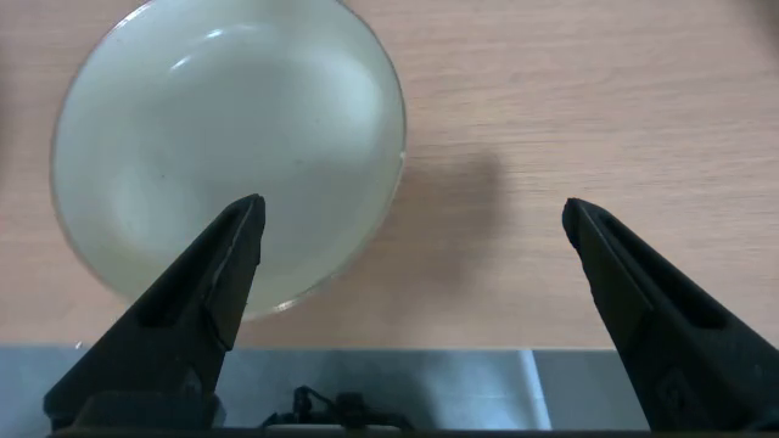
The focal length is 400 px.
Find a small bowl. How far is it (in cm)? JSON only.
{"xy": [231, 158], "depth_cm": 19.2}
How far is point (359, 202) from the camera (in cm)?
18.0
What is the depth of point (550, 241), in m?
0.17
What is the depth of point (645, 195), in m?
0.17
